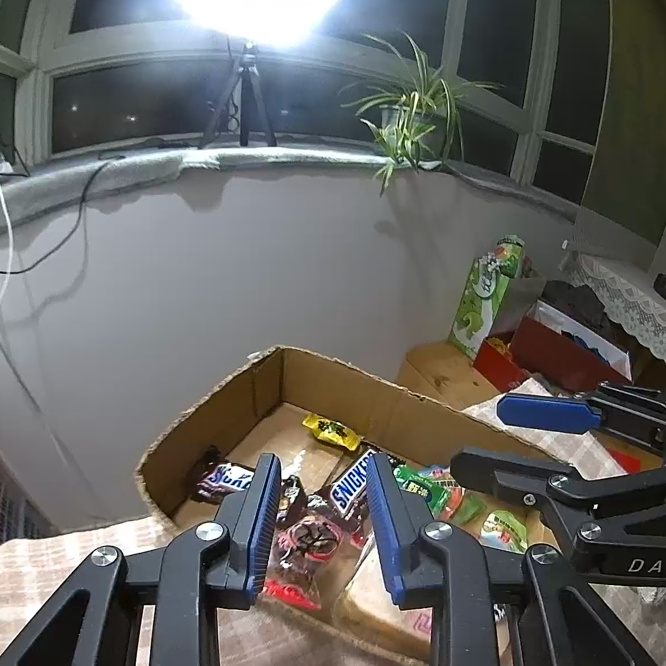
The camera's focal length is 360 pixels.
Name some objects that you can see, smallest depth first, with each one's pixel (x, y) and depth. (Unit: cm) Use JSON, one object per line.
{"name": "red plastic wrapper", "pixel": [309, 536], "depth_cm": 18.5}
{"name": "green snack packet", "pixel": [501, 529], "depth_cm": 20.4}
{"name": "green snack packet", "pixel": [436, 497], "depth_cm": 22.8}
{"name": "yellow candy packet", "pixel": [327, 431], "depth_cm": 27.7}
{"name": "cardboard box", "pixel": [261, 406], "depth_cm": 29.2}
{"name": "black tripod light", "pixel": [252, 74], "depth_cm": 40.4}
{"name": "green potted plant", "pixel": [421, 121], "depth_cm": 45.8}
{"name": "red box", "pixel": [534, 346], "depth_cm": 68.1}
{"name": "red box", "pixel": [497, 368], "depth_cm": 75.9}
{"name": "green carton", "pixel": [484, 290], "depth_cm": 76.3}

